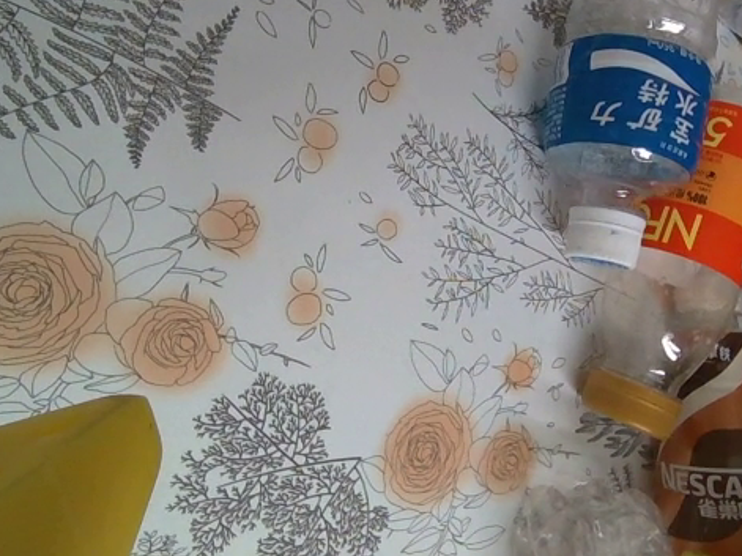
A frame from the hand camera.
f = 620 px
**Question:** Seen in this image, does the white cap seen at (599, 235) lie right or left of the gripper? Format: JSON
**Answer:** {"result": "right"}

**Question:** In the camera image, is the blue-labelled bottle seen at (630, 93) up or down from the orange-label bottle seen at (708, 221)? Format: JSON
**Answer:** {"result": "up"}

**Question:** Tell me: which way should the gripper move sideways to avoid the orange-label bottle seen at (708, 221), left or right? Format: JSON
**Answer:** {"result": "left"}

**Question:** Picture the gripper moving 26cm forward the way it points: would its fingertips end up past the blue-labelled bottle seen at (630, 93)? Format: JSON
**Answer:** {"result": true}

